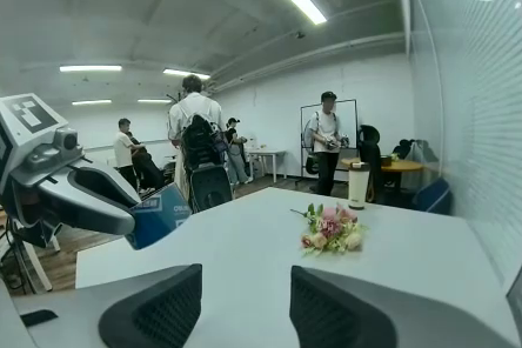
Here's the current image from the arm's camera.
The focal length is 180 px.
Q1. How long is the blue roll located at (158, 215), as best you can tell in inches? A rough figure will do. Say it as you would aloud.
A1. Three inches

